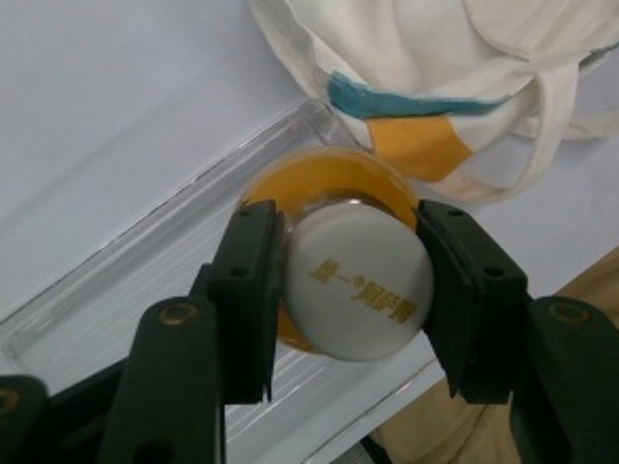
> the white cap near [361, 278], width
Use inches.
~1 inch
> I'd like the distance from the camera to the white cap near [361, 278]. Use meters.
~0.09 meters
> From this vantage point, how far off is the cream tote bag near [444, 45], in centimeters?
~31 centimeters
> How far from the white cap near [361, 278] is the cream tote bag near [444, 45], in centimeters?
~27 centimeters
